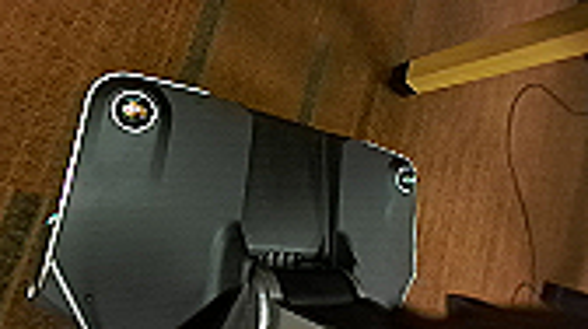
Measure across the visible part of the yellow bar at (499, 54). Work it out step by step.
True span ≈ 9.0 cm
Edges: (494, 37), (505, 70)
Span in pixels = sqrt((505 - 494)^2 + (70 - 37)^2) = 35 px
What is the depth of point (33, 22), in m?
0.585
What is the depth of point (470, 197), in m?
1.353
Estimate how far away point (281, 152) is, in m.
0.575
